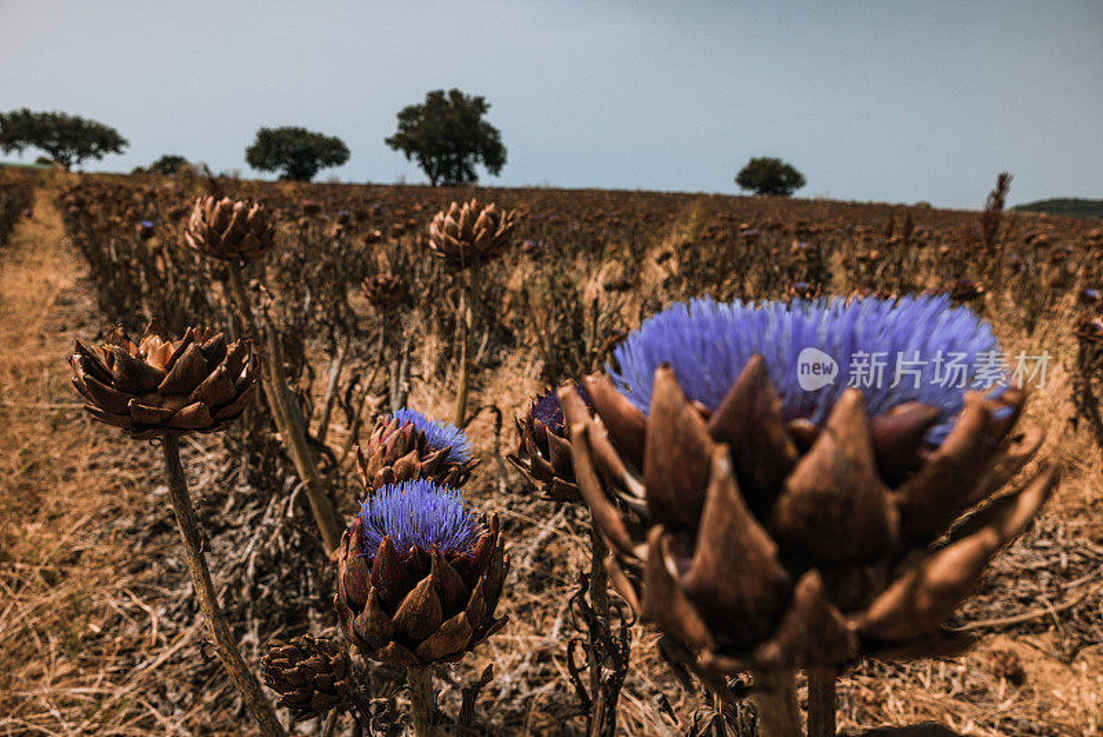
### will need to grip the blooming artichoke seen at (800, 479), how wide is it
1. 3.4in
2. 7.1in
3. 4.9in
3

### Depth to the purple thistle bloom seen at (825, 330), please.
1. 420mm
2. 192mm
2

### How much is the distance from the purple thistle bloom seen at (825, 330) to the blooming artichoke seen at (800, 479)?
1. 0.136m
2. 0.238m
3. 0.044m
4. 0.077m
3

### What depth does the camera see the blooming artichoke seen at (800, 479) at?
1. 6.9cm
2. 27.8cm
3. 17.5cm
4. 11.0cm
3

